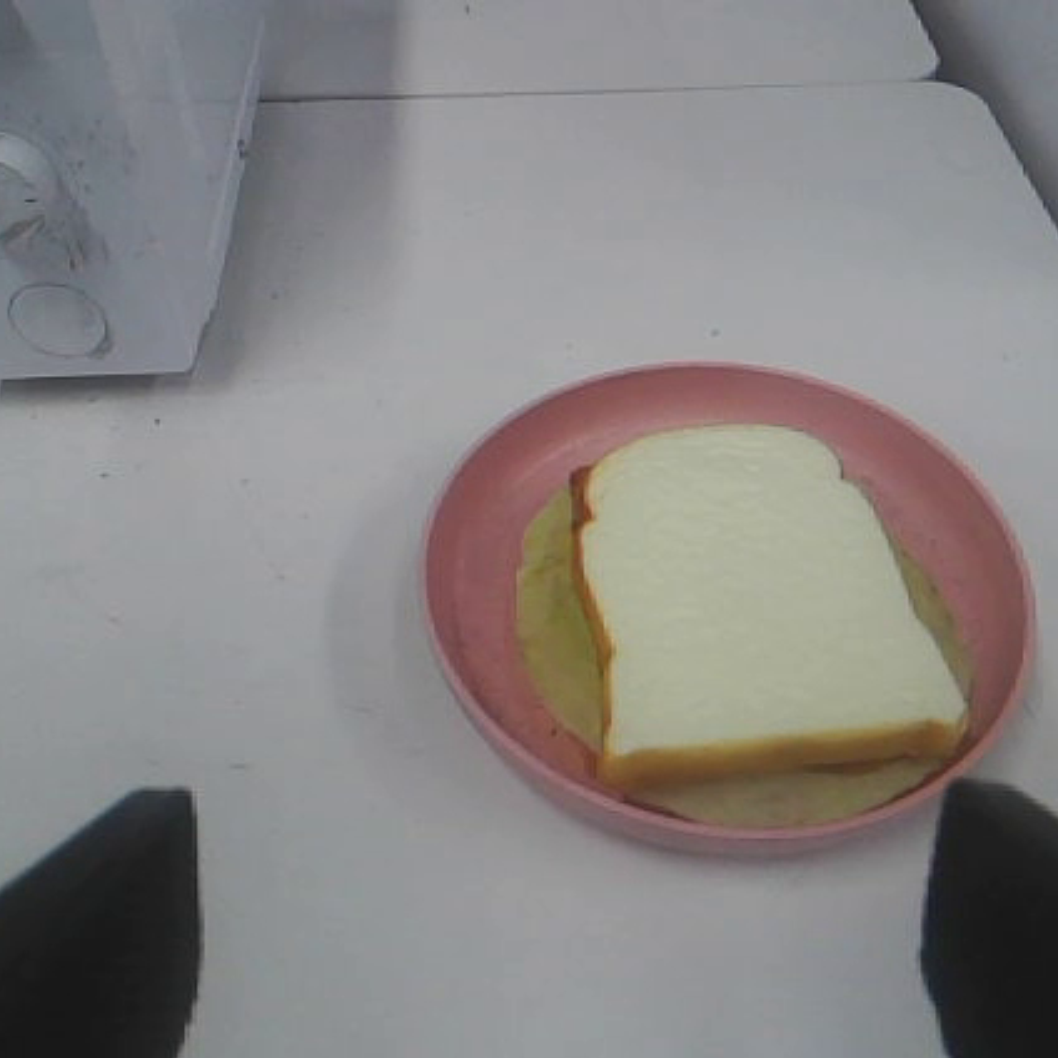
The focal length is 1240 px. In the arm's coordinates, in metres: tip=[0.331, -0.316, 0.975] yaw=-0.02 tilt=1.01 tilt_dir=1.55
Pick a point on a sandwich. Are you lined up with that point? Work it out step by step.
Sandwich: pixel (757, 600)
Where the gripper would land if lowered straight down: below the image
Error right in the image ≈ 0.068 m
Error up in the image ≈ 0.174 m
Image right, in the arm's axes = (cos(yaw), sin(yaw)) = (cos(-0.02), sin(-0.02)) = (1.000, -0.020)
Image up, in the arm's axes = (-sin(yaw), cos(yaw)) = (0.020, 1.000)
Move = error right × image right + error up × image up = 0.068 × (1.000, -0.020) + 0.174 × (0.020, 1.000) = (0.071, 0.173) m
Goal = tip + move = (0.331, -0.316) + (0.071, 0.173) = (0.402, -0.143) m
Length of the move = √(0.071² + 0.173²) = 0.187 m
Lined up (within 0.02 m)? 0.187 ≥ 0.02, so no
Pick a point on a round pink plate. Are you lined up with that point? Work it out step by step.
Round pink plate: pixel (475, 512)
Where the gripper would land if lowered straight down: below the image
Error right in the image ≈ -0.024 m
Error up in the image ≈ 0.240 m
Image right, in the arm's axes = (cos(yaw), sin(yaw)) = (cos(-0.02), sin(-0.02)) = (1.000, -0.020)
Image up, in the arm's axes = (-sin(yaw), cos(yaw)) = (0.020, 1.000)
Move = error right × image right + error up × image up = -0.024 × (1.000, -0.020) + 0.240 × (0.020, 1.000) = (-0.019, 0.240) m
Goal = tip + move = (0.331, -0.316) + (-0.019, 0.240) = (0.312, -0.076) m
Length of the move = √((-0.019)² + 0.240²) = 0.241 m
Lined up (within 0.02 m)? 0.241 ≥ 0.02, so no
